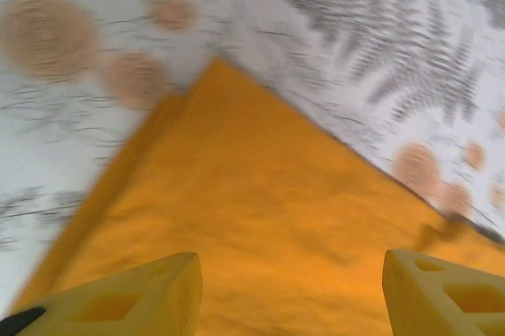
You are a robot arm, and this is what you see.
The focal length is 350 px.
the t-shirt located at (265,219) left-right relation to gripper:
Left.
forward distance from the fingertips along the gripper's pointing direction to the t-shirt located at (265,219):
2.7 in.
